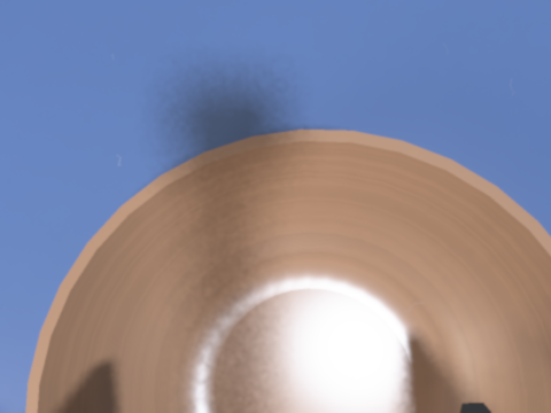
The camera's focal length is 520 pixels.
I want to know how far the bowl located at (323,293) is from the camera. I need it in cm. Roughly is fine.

16 centimeters

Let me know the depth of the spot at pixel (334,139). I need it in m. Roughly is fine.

0.13 meters

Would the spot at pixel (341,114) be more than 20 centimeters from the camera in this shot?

Nope

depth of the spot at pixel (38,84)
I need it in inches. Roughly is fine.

7 inches

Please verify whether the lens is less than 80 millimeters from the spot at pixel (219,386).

Nope

